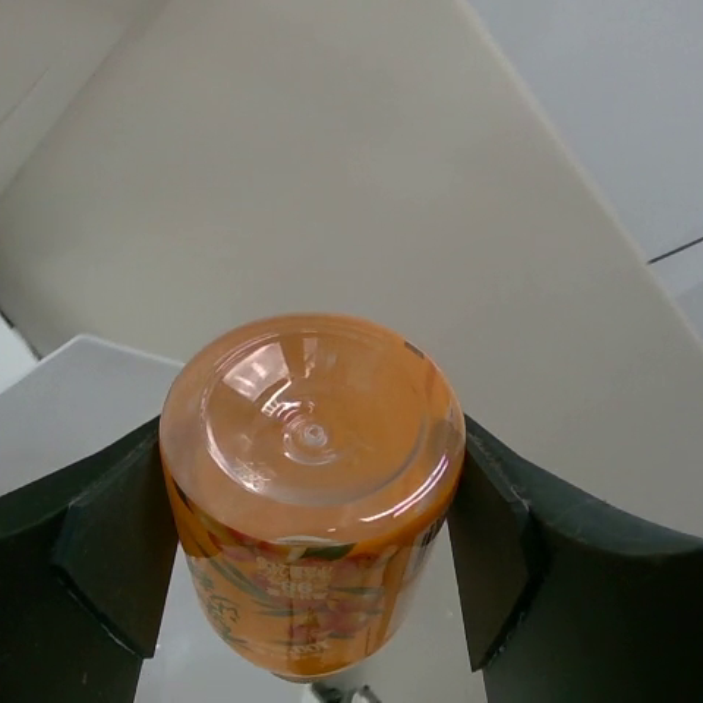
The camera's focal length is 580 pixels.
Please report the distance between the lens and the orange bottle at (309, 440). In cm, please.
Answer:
11.2 centimetres.
